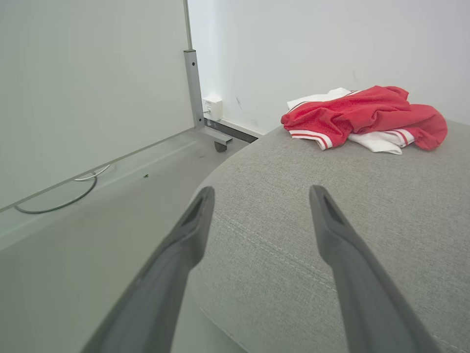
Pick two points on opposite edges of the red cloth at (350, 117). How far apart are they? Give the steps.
True span ≈ 23.6 cm
Edges: (282, 117), (443, 118)
Span in pixels = √((443 − 282)² + (118 − 117)²) = 161 px
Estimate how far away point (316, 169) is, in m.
0.319
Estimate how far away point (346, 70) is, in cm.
70.9
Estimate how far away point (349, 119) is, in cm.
32.8
